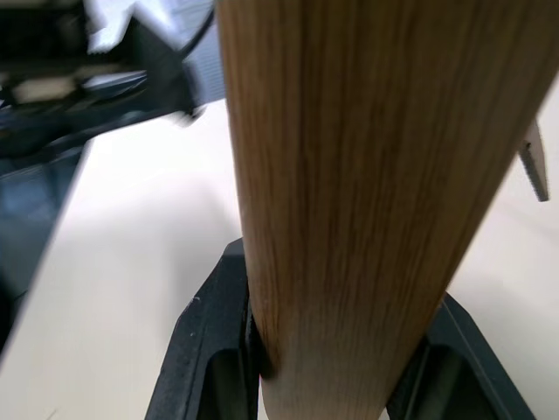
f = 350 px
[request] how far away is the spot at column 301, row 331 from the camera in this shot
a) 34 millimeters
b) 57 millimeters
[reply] b
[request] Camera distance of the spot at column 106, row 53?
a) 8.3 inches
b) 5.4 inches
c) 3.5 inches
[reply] b
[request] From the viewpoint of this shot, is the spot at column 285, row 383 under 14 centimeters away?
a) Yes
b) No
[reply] a
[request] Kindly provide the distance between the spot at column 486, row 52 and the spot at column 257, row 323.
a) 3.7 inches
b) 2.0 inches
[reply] b
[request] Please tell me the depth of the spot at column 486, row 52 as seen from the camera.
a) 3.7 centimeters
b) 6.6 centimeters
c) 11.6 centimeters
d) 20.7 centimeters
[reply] a
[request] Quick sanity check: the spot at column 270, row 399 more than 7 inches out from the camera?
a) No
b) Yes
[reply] a
